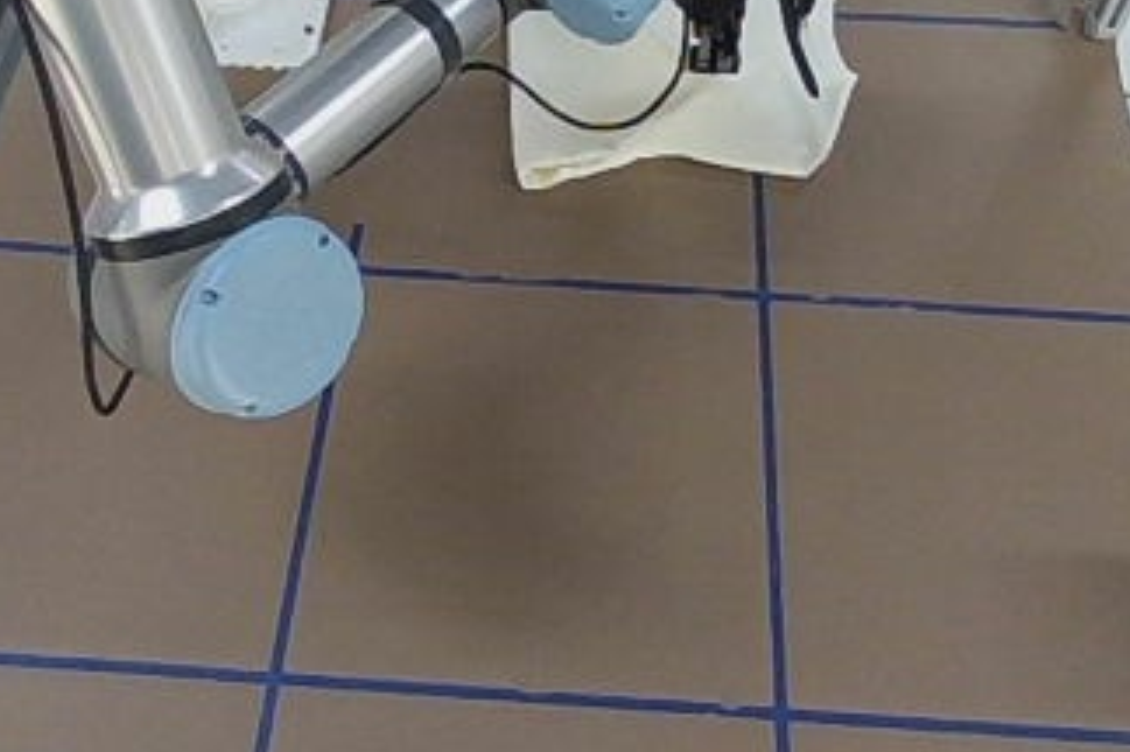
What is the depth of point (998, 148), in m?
1.346
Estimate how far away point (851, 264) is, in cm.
125.9
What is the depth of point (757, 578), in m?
1.065
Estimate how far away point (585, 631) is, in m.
1.041
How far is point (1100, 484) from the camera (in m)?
1.118
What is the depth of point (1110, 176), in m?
1.318
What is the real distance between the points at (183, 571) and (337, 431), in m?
0.178
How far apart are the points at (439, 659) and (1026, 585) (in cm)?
48.6
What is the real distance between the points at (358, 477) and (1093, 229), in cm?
76.0
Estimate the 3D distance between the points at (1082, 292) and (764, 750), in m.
0.558
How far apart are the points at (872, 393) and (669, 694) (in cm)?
34.4
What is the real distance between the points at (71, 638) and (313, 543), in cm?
20.3
